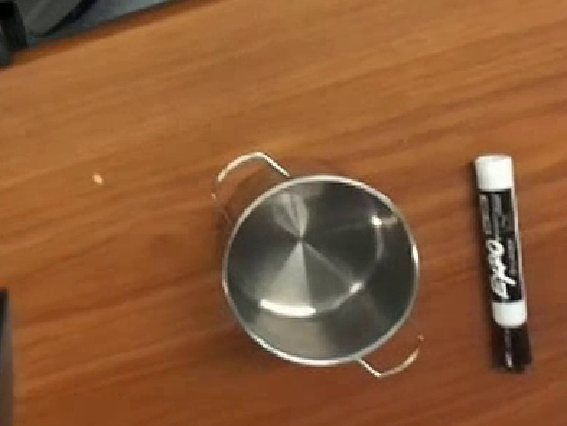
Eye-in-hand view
Q: For the log: distance between the black-and-white cylindrical marker at 499,249 and the point at 440,133?
A: 72 millimetres
Q: For the log: distance between the point at 482,78 and the point at 387,418?
A: 200 millimetres
Q: For the log: distance between the point at 367,74 and the point at 507,403?
A: 207 millimetres
Q: For the log: distance between the point at 6,188 and the point at 48,67?
A: 72 millimetres
